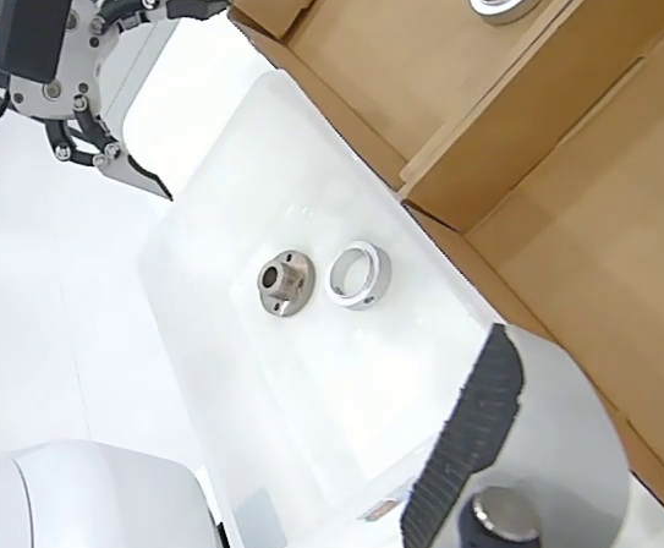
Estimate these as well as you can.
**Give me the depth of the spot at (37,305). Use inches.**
approximately 109.7 inches

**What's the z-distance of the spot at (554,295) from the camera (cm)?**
approximately 35.7 centimetres

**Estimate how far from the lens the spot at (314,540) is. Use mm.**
approximately 311 millimetres

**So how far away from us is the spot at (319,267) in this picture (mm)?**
approximately 487 millimetres

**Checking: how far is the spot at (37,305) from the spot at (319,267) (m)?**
approximately 2.754 metres

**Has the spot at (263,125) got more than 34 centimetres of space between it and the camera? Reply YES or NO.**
YES

